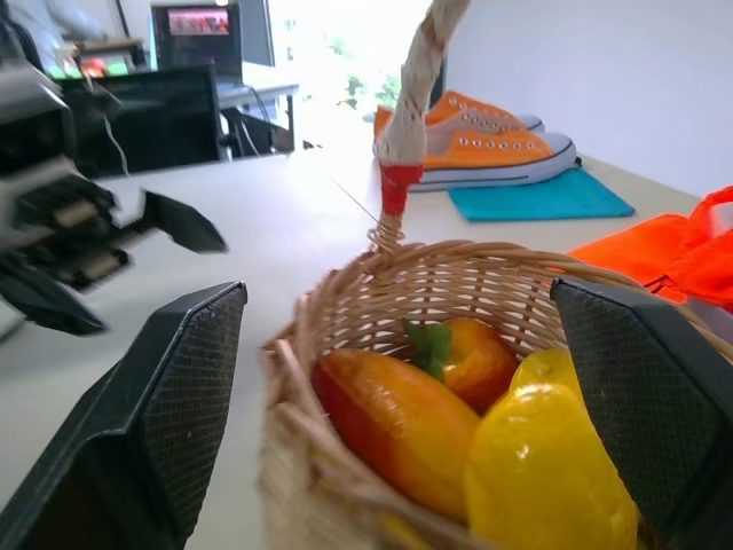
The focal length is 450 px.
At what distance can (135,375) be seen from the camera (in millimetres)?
62

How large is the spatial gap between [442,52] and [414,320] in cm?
14.8

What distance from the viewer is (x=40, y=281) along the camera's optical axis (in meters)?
0.203

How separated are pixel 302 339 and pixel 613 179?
2.050ft

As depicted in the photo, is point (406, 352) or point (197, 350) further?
point (406, 352)

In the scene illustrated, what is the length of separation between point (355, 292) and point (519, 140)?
483 millimetres

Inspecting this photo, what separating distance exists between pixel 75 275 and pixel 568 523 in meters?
0.246

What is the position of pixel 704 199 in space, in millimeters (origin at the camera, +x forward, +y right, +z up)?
(349, 269, 58)

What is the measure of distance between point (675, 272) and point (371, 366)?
0.250 m

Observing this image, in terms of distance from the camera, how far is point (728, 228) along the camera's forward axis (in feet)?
1.075

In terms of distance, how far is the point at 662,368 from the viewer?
6.6cm

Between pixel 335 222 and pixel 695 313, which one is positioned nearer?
pixel 695 313

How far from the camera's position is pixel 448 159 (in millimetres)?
595

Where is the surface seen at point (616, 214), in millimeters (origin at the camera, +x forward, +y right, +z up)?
(543, 310, 72)

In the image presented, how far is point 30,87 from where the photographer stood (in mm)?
213

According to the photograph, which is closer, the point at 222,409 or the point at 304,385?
the point at 222,409

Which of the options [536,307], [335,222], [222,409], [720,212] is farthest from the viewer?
[335,222]

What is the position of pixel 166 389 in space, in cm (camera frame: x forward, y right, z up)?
(6.3, -2.7, -1.6)

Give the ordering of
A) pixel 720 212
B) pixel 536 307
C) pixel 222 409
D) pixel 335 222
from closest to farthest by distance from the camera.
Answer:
1. pixel 222 409
2. pixel 536 307
3. pixel 720 212
4. pixel 335 222

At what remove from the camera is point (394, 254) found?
0.811 feet

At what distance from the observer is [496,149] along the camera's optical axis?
0.611 metres

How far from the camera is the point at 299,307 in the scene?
20.4 cm

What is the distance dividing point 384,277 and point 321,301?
0.047 m
